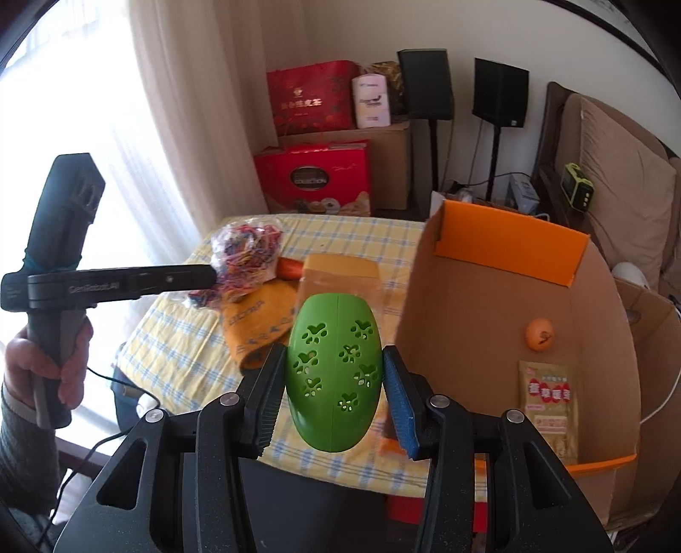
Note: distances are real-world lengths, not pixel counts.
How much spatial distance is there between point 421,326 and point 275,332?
0.561 ft

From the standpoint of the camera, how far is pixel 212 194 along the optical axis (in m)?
0.53

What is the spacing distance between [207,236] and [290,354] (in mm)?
497

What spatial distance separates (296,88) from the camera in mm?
560

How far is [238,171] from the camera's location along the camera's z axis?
1.888 ft

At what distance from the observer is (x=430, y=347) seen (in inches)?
10.65

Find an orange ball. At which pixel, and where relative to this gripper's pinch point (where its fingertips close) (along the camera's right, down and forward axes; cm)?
[539, 335], offset (23.4, 2.4, 9.7)

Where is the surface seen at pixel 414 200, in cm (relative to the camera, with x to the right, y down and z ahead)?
(27.1, -27.6, 82.1)

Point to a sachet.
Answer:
(549,409)

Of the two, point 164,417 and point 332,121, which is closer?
point 164,417

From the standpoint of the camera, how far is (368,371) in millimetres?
104

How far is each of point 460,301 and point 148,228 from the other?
24.18 inches

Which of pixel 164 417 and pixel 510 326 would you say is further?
pixel 510 326

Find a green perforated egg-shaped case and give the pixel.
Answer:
(334, 374)

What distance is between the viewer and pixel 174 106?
1.141ft

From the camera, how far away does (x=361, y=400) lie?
0.323 ft

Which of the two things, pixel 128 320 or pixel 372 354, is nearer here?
pixel 372 354

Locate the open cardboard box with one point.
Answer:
[605, 298]

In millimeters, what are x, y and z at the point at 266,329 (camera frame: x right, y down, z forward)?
(-80, 56, 302)

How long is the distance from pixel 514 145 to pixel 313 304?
108.1cm

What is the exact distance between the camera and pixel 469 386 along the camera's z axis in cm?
23.1
